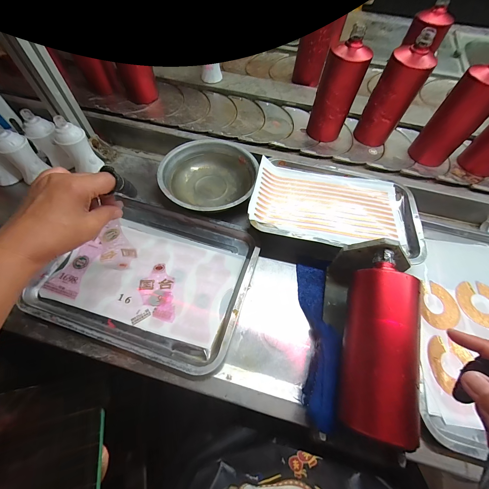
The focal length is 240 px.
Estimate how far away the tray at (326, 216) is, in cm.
44.6
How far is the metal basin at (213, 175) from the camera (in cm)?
49.9
